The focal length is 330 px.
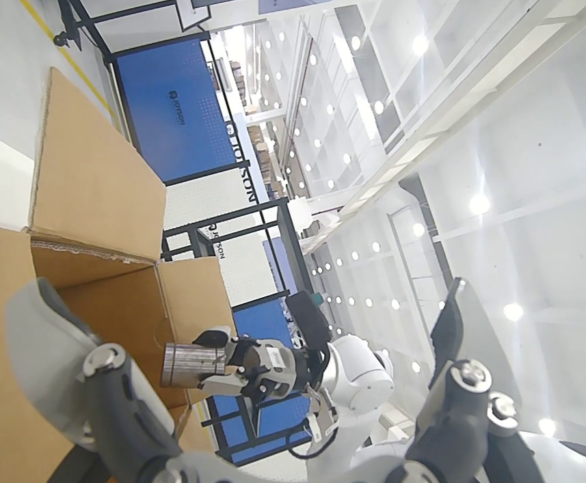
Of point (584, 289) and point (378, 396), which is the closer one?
point (378, 396)

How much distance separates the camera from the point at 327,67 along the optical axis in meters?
5.65

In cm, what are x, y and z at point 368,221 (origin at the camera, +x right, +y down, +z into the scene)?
(157.2, -40.6, 684.5)

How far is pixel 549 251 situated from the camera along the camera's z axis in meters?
4.13

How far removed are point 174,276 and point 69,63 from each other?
2.82m

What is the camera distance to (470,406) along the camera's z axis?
0.237 feet

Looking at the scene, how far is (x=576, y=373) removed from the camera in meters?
3.88

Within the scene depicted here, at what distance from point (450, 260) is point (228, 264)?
12.856ft

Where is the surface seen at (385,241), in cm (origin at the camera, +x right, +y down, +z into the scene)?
(184.0, 0.3, 655.0)

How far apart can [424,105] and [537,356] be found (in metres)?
3.91

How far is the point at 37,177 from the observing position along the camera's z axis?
0.21 m

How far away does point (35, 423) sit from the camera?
158 millimetres

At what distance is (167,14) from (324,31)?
2.81m

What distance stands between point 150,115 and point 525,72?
4776 millimetres

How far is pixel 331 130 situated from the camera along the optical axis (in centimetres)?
612.0

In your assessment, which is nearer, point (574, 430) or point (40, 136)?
point (40, 136)

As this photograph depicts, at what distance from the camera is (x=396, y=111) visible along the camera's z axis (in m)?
5.46

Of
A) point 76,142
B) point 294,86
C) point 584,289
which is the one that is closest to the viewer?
point 76,142

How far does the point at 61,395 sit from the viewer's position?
76 millimetres

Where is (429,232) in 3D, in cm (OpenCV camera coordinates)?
(242.4, -15.8, 583.6)

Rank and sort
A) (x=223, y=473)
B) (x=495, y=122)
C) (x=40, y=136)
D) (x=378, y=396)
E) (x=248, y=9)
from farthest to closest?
(x=495, y=122), (x=248, y=9), (x=378, y=396), (x=40, y=136), (x=223, y=473)

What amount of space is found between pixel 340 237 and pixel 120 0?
17.561 ft

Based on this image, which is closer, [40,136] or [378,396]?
[40,136]
